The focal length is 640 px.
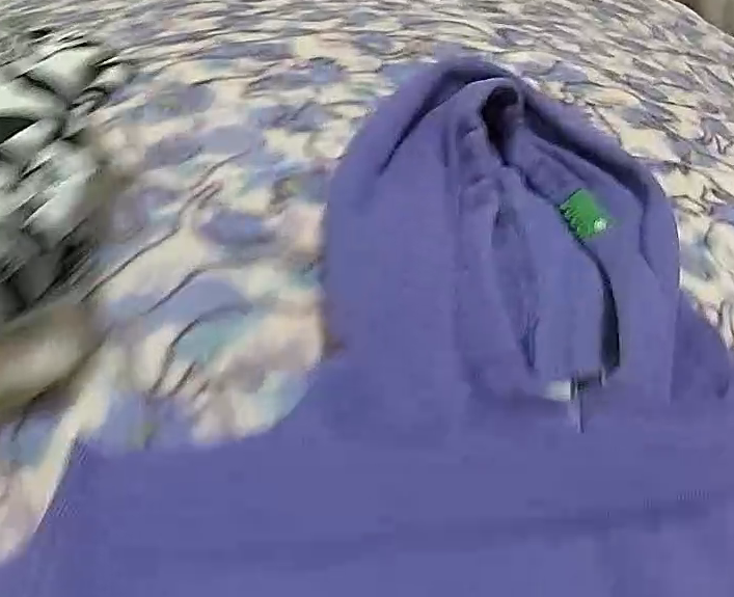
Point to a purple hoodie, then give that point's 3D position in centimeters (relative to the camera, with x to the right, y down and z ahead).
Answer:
(506,559), at (5.3, 9.0, 21.4)

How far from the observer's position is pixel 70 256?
0.782ft

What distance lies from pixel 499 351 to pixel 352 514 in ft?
0.405

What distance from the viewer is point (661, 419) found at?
0.266 m

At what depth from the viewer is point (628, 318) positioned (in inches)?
12.74

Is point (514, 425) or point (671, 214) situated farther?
point (671, 214)

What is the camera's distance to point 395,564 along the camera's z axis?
20.9cm

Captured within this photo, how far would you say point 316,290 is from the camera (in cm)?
34.7

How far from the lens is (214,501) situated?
0.739 ft

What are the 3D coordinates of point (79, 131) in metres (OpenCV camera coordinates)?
(-0.122, -0.081, 0.261)

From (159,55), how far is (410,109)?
286 mm

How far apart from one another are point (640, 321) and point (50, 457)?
0.304 meters

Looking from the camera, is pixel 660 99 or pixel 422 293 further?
pixel 660 99

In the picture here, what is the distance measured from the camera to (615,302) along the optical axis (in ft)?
1.074

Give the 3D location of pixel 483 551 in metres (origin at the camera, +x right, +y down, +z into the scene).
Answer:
(0.044, 0.088, 0.215)

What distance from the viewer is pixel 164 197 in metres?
0.405

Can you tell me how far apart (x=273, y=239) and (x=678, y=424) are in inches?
9.48

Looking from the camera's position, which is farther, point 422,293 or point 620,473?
point 422,293
